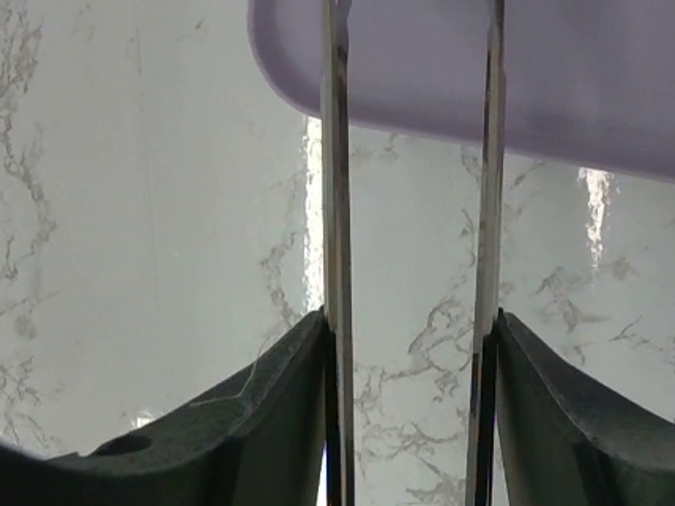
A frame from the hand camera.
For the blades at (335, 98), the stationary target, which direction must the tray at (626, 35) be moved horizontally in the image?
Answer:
left
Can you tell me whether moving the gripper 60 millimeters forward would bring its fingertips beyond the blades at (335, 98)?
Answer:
nope
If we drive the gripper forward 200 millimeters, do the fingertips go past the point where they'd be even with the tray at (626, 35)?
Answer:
yep
